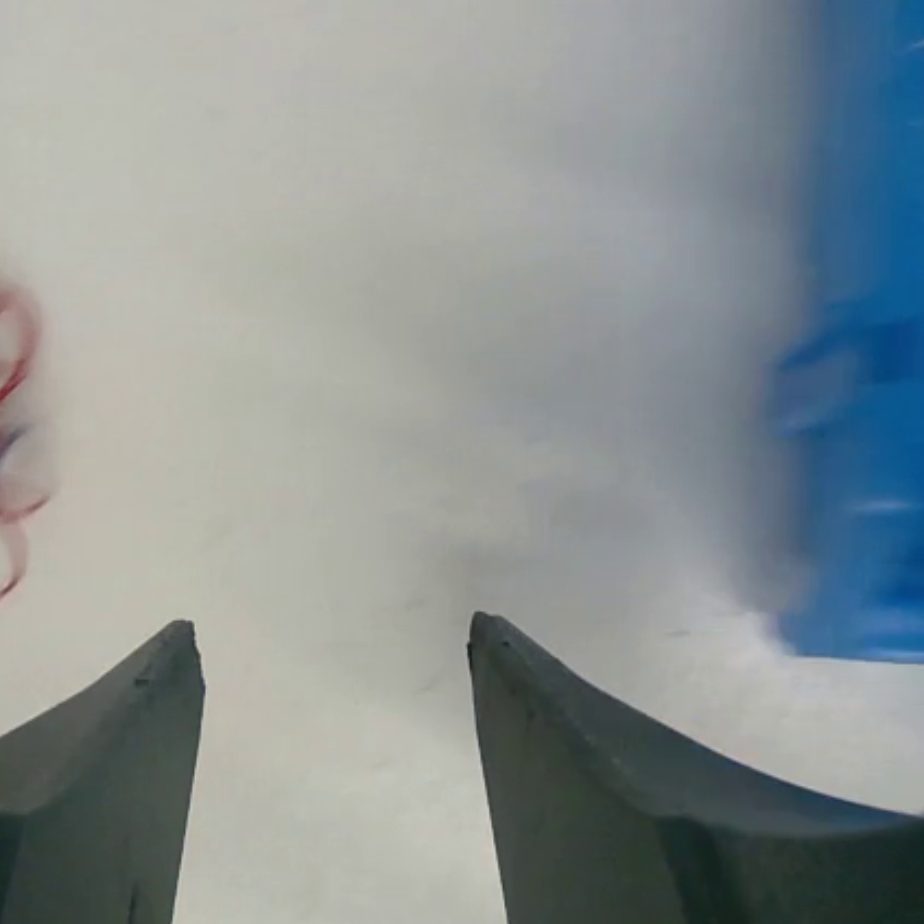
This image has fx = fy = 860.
> For alignment with the blue divided bin at (905,405), what lateral step should the arm take? Report lengths in m. Positive means right.
0.168
> What is the remaining forward travel for the fingers to reach the blue divided bin at (905,405)? Report lengths in m.
0.108
